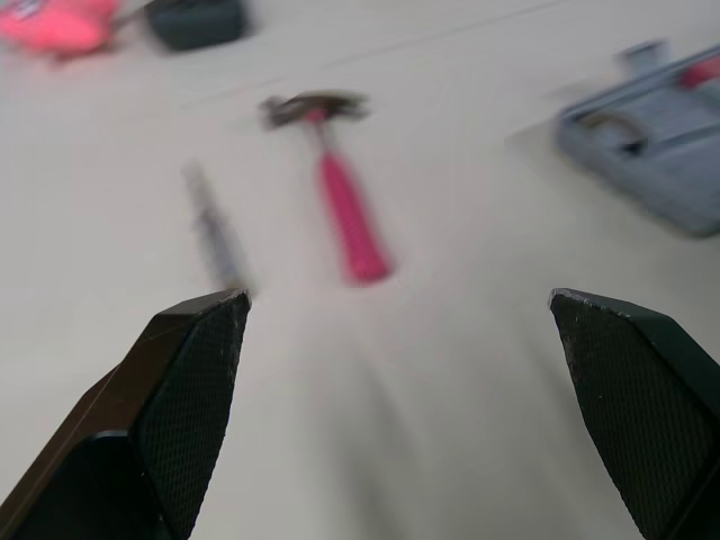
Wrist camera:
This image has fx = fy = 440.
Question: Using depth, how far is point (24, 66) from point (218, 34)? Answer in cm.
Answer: 21 cm

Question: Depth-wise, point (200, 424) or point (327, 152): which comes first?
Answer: point (200, 424)

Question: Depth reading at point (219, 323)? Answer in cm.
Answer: 8 cm

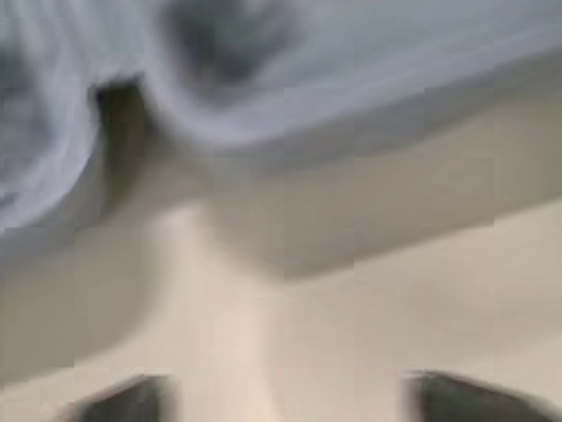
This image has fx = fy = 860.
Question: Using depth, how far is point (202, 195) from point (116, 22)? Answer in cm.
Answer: 3 cm

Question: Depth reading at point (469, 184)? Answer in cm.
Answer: 14 cm

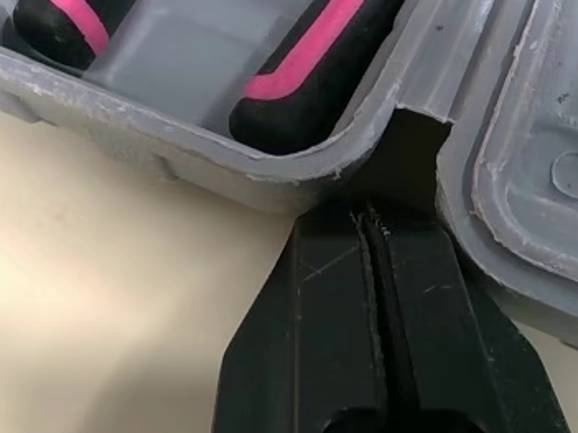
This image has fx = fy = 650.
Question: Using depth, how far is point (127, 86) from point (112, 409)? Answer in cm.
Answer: 5 cm

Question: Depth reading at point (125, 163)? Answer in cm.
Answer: 10 cm

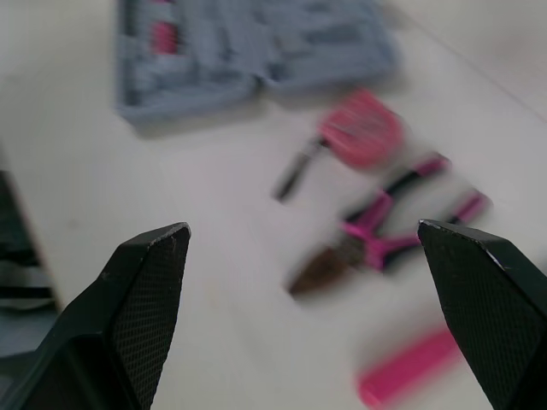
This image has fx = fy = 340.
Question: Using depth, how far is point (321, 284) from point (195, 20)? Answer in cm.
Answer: 28 cm

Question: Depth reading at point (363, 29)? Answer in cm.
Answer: 31 cm

